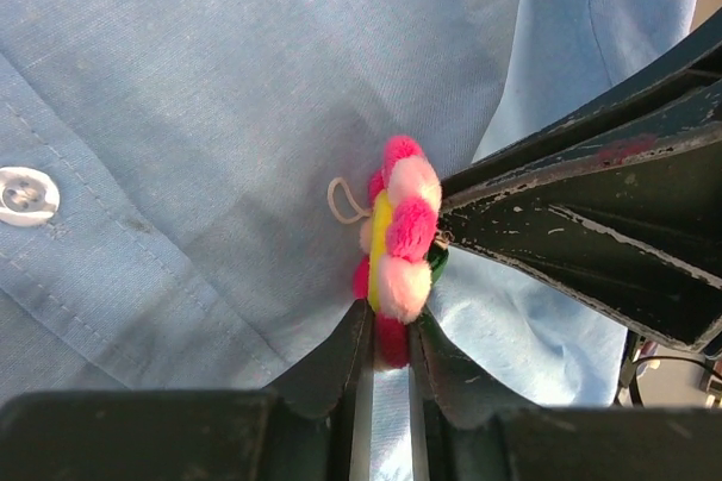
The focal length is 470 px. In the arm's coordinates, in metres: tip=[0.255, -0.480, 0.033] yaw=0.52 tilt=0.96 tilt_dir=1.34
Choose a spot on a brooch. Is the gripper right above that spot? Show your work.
Brooch: pixel (399, 250)
Going straight down, the gripper lands at: (367, 302)
Offset right in the picture: about -0.021 m (measured parallel to the ground, though from here the point appears right of the landing spot)
Offset up in the picture: about 0.028 m
Picture right, in the arm's axes = (cos(yaw), sin(yaw)) = (cos(0.52), sin(0.52)) = (0.868, 0.497)
Picture up, in the arm's axes = (-sin(yaw), cos(yaw)) = (-0.497, 0.868)
Move = offset right * picture right + offset up * picture up = -0.021 * (0.868, 0.497) + 0.028 * (-0.497, 0.868) = (-0.032, 0.014) m
New position = tip + move = (0.255, -0.480) + (-0.032, 0.014) = (0.223, -0.466) m
Distance to move = sqrt((-0.032)^2 + 0.014^2) = 0.035 m
Lined up (within 0.02 m)? 0.035 >= 0.02, so no
